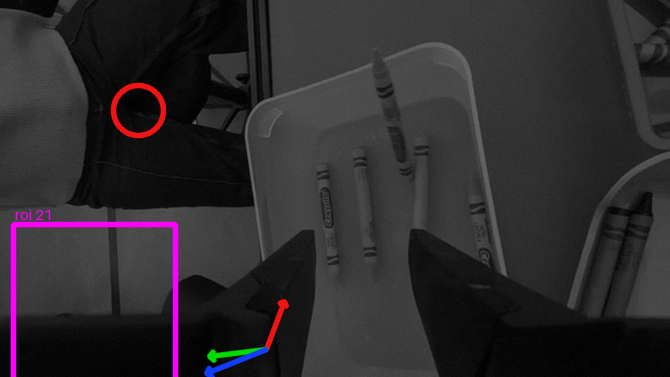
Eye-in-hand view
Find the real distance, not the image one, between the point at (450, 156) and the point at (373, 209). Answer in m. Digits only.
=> 0.061
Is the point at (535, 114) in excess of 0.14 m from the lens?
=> yes
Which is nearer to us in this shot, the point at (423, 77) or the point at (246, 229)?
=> point at (423, 77)
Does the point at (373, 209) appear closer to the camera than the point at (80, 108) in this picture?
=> yes
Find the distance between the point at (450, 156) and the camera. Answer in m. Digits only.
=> 0.212
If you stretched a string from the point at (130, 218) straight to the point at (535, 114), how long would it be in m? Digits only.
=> 1.807
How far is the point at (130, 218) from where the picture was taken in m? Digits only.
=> 1.627
